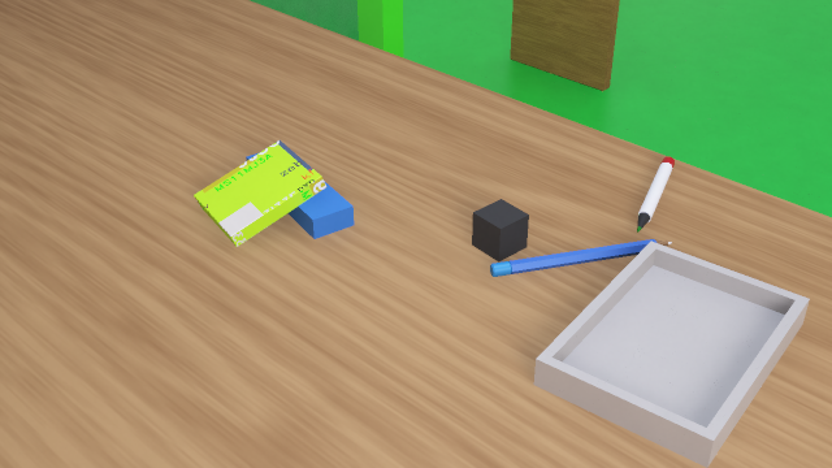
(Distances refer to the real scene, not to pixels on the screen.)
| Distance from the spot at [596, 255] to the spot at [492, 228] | 7.8 centimeters |
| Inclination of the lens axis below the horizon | 34° |
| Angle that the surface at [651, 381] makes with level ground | 0° |
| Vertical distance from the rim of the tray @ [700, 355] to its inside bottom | 1.4 centimeters |
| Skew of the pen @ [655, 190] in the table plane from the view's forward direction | 24° |
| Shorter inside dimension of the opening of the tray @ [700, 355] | 9.9 centimeters |
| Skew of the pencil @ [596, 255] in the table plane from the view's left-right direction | 14° |
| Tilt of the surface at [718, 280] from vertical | 2° |
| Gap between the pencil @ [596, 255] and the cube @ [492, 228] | 1.0 centimeters |
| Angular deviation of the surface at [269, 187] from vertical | 72° |
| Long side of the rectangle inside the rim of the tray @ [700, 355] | 14.4 centimeters |
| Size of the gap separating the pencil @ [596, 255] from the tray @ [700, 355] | 1.1 centimeters |
